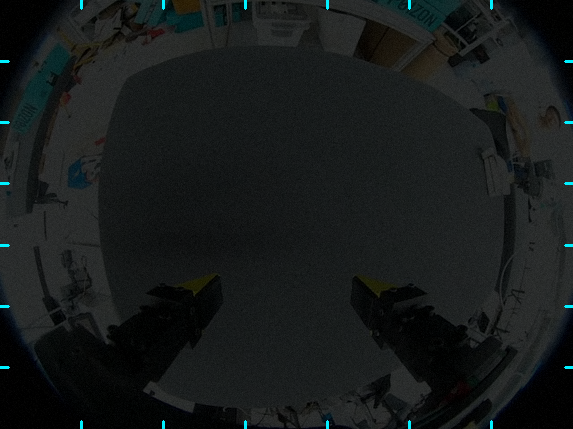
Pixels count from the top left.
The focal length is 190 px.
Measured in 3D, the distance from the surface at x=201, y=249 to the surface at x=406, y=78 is 521 mm.
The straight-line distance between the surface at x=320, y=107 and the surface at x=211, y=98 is 166 mm.
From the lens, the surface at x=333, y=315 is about 248 mm away.
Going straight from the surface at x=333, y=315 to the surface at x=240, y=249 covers 169 mm.
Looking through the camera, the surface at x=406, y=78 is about 281 mm away.
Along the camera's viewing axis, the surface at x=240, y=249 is 232 mm out.
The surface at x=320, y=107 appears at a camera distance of 250 mm.
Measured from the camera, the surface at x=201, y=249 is 225 mm away.
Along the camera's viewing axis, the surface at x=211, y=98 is 228 mm out.
